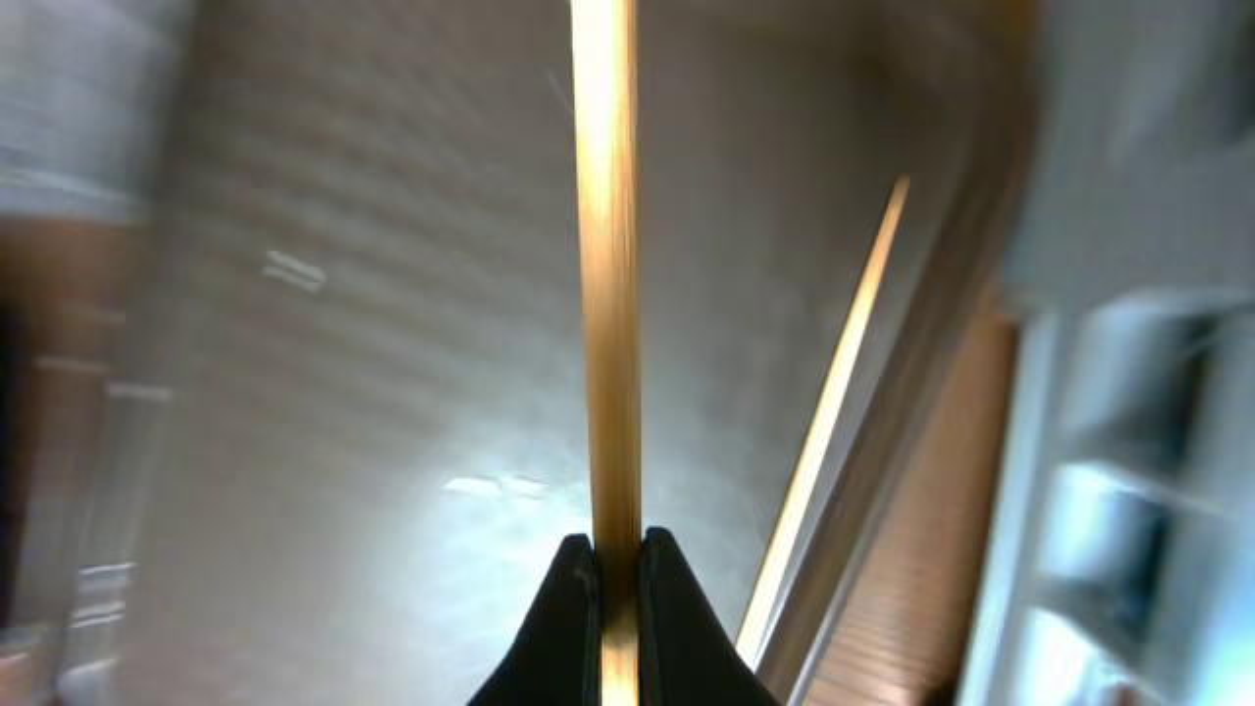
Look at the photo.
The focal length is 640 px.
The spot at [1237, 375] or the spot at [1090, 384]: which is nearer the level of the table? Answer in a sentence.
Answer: Of the spot at [1237, 375] and the spot at [1090, 384], the spot at [1090, 384] is lower.
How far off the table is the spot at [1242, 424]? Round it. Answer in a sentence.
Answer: The spot at [1242, 424] is 9 centimeters above the table.
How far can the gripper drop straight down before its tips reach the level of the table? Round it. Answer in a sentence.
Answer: To bring its tips level with the table, the hand must descend 14 centimeters.
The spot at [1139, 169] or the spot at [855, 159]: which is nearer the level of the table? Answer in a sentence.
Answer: Of the spot at [1139, 169] and the spot at [855, 159], the spot at [855, 159] is lower.
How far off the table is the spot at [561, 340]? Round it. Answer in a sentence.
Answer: Measured up from the table, the spot at [561, 340] is at 0 centimeters.
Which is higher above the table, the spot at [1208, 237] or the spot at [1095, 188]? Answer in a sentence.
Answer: Of the spot at [1208, 237] and the spot at [1095, 188], the spot at [1208, 237] is higher.
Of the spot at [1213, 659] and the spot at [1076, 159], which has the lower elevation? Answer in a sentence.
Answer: Of the spot at [1213, 659] and the spot at [1076, 159], the spot at [1076, 159] is lower.
